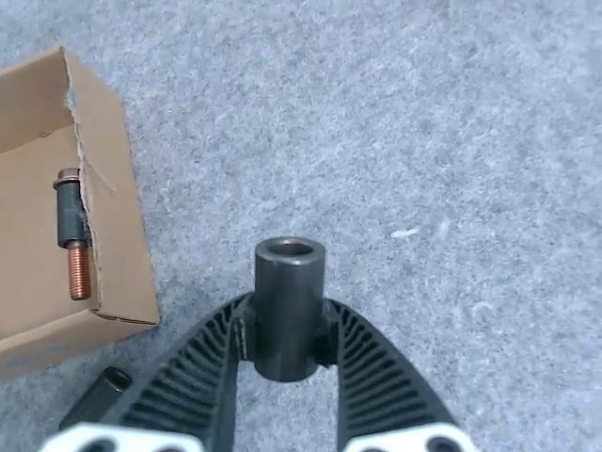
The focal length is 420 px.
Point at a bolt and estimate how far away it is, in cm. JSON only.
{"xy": [71, 221], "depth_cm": 23.2}
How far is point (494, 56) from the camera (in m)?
0.23
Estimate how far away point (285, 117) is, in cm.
24.3
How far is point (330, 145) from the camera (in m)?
0.23
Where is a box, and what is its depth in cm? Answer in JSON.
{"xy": [61, 117], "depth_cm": 26.8}
